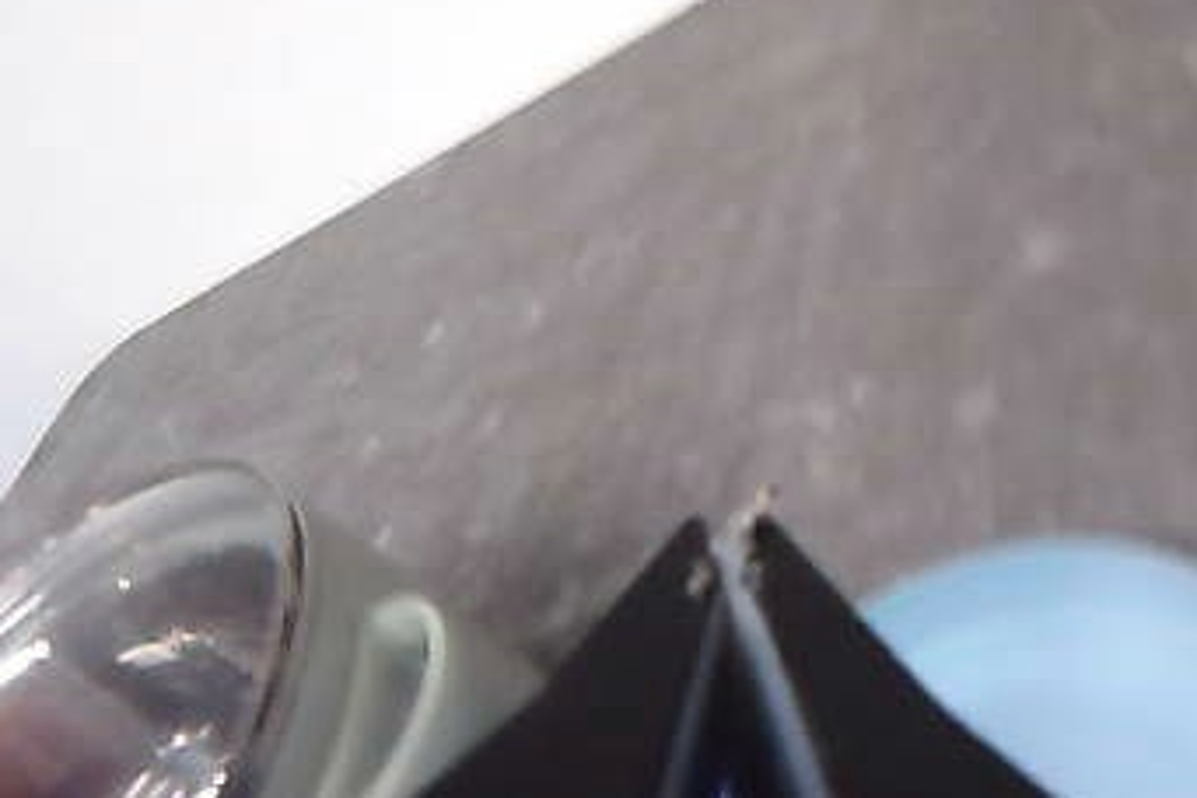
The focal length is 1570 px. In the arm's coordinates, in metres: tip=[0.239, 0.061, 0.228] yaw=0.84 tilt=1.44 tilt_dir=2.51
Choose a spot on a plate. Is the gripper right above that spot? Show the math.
Plate: at (1135, 719)
Going straight down, the gripper lands: below the picture
Offset right in the picture ~ -0.029 m
Offset up in the picture ~ 0.160 m
Picture right, in the arm's axes = (cos(yaw), sin(yaw)) = (cos(0.84), sin(0.84)) = (0.667, 0.745)
Picture up, in the arm's axes = (-sin(yaw), cos(yaw)) = (-0.745, 0.667)
Move = offset right * picture right + offset up * picture up = -0.029 * (0.667, 0.745) + 0.160 * (-0.745, 0.667) = (-0.139, 0.085) m
Goal = tip + move = (0.239, 0.061) + (-0.139, 0.085) = (0.100, 0.146) m
Length of the move = sqrt((-0.139)**2 + 0.085**2) = 0.163 m
Lined up (within 0.02 m)? 0.163 >= 0.02, so no
